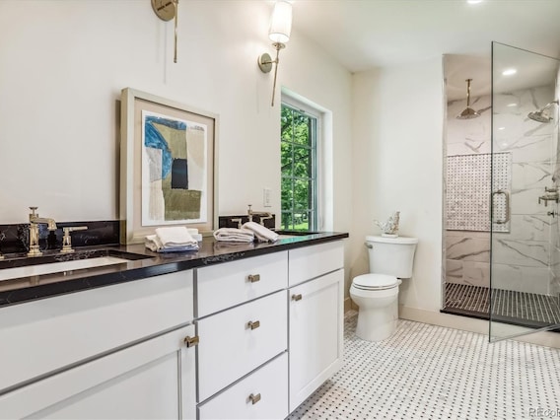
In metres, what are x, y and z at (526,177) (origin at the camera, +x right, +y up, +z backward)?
(1.86, 0.24, -2.55)

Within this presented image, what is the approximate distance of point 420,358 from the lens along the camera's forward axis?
2.34 m

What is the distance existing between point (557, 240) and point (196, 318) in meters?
2.78

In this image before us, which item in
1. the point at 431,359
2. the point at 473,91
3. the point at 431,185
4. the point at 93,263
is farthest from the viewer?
the point at 473,91

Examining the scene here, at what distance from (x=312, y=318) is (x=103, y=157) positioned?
4.01ft

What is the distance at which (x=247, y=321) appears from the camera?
4.26ft

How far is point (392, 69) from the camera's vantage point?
322 cm

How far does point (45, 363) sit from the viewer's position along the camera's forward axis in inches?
28.8

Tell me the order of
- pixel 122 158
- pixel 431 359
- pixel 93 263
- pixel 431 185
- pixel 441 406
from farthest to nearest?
pixel 431 185 > pixel 431 359 > pixel 441 406 > pixel 122 158 > pixel 93 263

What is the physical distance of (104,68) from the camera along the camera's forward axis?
4.47 ft

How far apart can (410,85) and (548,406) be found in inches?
102

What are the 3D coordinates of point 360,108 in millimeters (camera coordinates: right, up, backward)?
(811, 1022, -3411)

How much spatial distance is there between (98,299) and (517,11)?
2.96m

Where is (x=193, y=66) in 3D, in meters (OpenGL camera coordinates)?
(-0.45, 0.74, -1.74)

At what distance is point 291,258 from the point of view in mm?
1553

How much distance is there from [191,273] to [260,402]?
0.69 metres

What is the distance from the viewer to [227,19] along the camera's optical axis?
1.93 meters

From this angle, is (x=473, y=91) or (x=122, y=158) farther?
(x=473, y=91)

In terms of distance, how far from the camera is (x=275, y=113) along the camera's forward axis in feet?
7.69

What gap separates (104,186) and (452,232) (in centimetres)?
403

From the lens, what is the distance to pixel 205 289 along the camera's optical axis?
1.12 metres

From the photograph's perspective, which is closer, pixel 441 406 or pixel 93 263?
pixel 93 263

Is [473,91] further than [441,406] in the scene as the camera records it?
Yes
